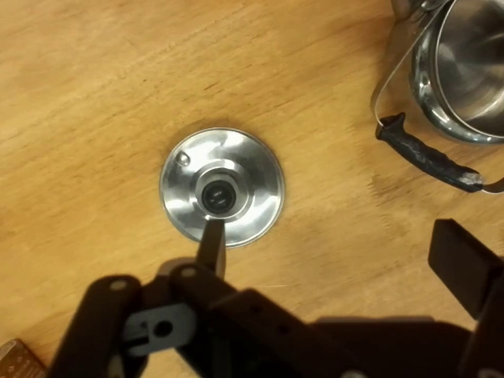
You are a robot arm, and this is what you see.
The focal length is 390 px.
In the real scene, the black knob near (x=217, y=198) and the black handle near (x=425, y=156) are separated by 14 centimeters, point to point.
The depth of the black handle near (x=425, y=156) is 24 centimeters.
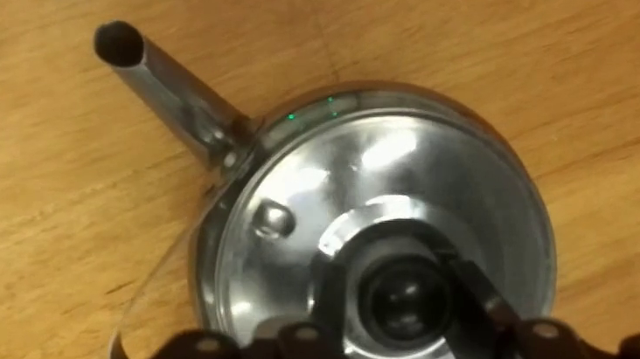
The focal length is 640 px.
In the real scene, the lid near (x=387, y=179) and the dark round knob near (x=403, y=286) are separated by 3 centimeters, point to point.
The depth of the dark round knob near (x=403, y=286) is 16 centimeters.
